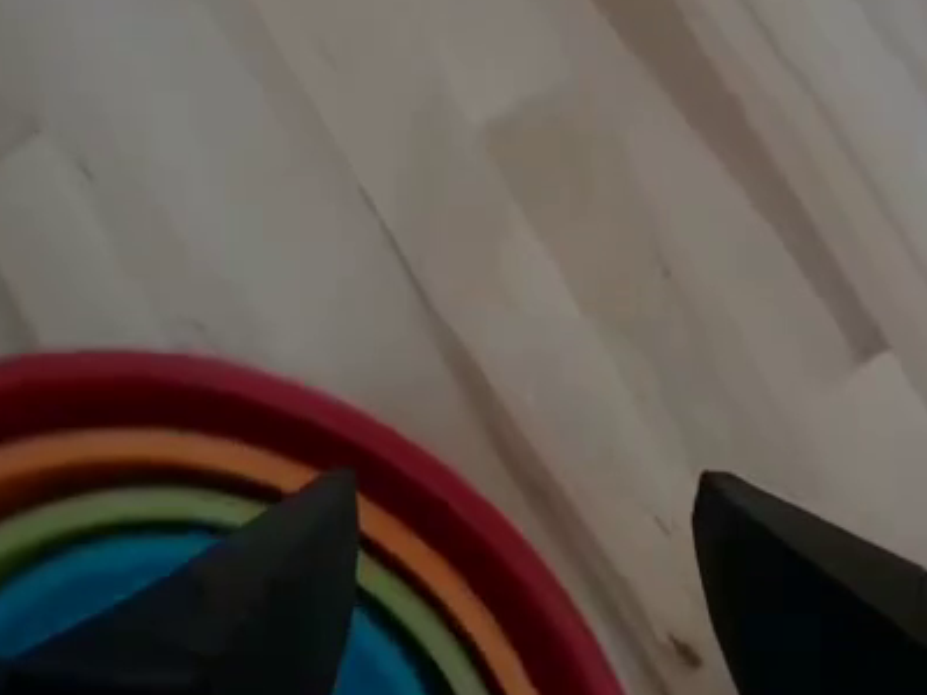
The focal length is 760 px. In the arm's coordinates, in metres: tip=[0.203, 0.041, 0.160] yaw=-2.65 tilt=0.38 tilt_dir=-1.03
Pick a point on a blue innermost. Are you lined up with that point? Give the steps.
Blue innermost: at (84, 582)
Where the gripper would land: (496, 426)
Offset right in the picture ≈ -0.113 m
Offset up in the picture ≈ -0.037 m
Picture right, in the arm's axes = (cos(yaw), sin(yaw)) = (cos(-2.65), sin(-2.65)) = (-0.882, -0.472)
Picture up, in the arm's axes = (-sin(yaw), cos(yaw)) = (0.472, -0.882)
Move = offset right × picture right + offset up × picture up = -0.113 × (-0.882, -0.472) + (-0.037) × (0.472, -0.882) = (0.082, 0.086) m
Target = tip + move = (0.203, 0.041) + (0.082, 0.086) = (0.285, 0.127) m
Distance to move = √(0.082² + 0.086²) = 0.119 m
Lined up (within 0.02 m)? 0.119 ≥ 0.02, so no
